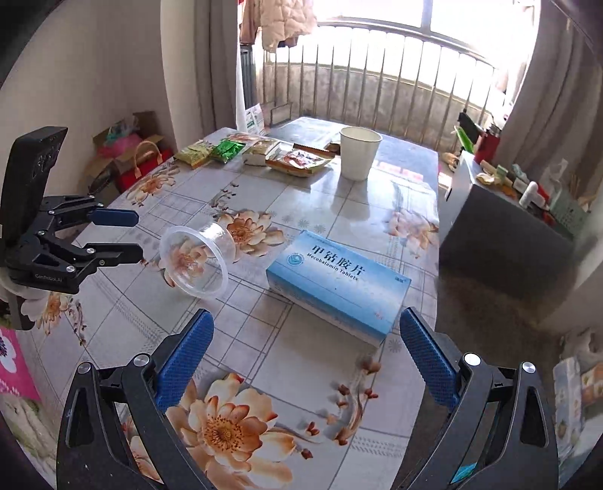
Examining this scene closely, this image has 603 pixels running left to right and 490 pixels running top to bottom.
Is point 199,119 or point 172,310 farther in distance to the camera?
point 199,119

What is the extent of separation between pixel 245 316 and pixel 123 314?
152 mm

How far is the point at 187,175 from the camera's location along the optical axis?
0.386 metres

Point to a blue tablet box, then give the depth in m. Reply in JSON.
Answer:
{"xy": [337, 285], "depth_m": 0.200}

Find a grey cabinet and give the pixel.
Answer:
(509, 222)

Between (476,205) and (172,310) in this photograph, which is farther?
(476,205)

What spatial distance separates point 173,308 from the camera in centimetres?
20.8

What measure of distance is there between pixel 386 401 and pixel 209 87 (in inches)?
57.76

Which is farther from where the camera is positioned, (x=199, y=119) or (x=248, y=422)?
(x=199, y=119)

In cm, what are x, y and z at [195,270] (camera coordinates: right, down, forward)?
(-13.0, 2.4, 24.2)

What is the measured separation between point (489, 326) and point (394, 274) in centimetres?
82.3

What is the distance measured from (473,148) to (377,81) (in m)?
1.099

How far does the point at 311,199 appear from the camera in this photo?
13.36 inches

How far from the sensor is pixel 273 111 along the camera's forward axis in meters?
1.769

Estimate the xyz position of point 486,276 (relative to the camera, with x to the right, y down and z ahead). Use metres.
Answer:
(0.751, 0.117, 0.761)

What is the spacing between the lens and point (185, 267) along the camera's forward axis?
0.244 meters

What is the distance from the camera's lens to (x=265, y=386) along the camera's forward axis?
16.5 cm

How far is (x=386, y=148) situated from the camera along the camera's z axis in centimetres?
60.2

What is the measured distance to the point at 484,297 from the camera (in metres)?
0.751
